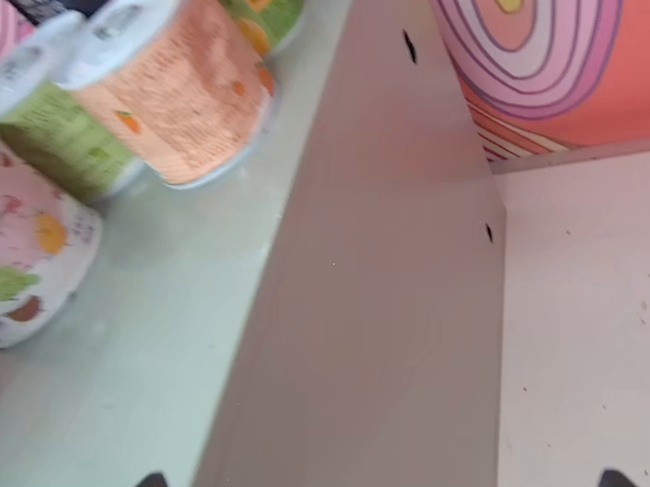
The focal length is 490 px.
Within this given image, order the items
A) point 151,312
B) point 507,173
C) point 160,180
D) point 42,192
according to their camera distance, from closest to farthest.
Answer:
1. point 151,312
2. point 42,192
3. point 160,180
4. point 507,173

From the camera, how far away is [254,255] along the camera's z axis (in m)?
0.191

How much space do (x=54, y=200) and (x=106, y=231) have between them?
0.028 metres

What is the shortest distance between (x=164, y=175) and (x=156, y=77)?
51 mm

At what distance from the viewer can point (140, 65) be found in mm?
197

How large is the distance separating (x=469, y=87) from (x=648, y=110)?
0.201m

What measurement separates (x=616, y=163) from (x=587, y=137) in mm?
57

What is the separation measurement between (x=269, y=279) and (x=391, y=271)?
107 mm

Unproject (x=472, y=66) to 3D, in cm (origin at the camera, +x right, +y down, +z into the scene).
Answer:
(17.0, -19.1, 54.2)

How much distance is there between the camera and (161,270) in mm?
218

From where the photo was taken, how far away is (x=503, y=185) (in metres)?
0.586

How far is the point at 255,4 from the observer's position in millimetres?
256

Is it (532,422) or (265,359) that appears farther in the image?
(532,422)

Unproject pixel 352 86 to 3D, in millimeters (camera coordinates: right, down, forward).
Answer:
(15, -77, 254)

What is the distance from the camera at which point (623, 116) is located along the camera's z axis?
529mm

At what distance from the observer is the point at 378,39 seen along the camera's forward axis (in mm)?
289

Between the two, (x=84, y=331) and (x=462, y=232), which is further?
(x=462, y=232)

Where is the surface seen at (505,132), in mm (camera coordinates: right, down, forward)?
(229, -132, 597)

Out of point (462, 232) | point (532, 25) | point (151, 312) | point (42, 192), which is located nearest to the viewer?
point (151, 312)

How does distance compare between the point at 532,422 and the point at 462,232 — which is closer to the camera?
the point at 462,232

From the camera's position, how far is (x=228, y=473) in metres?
0.162

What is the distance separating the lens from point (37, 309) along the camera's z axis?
236 mm

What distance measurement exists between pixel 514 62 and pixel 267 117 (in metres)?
0.394
